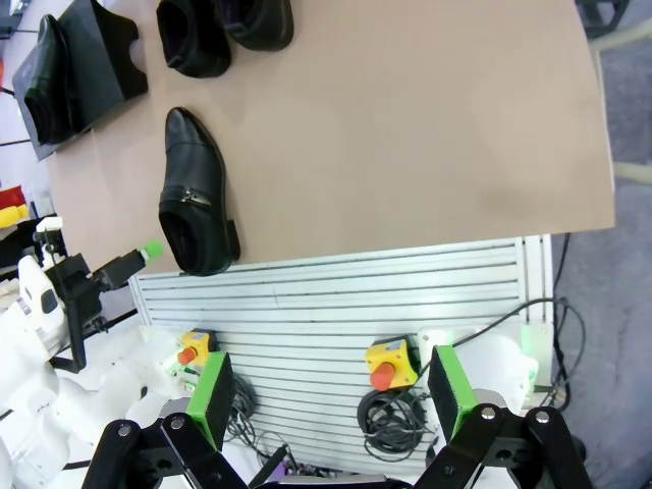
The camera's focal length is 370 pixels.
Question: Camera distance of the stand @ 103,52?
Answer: Approx. 19.2 inches.

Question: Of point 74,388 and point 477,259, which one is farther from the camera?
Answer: Point 74,388.

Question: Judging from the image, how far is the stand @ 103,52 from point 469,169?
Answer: Approx. 24.0 inches.

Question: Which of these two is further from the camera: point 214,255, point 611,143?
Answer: Point 611,143.

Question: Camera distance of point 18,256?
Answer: Approx. 56.3 inches.

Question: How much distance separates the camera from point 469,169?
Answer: Approx. 16.0 inches.

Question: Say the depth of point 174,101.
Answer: Approx. 21.9 inches.

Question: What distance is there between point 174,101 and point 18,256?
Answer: Approx. 63.4 inches.

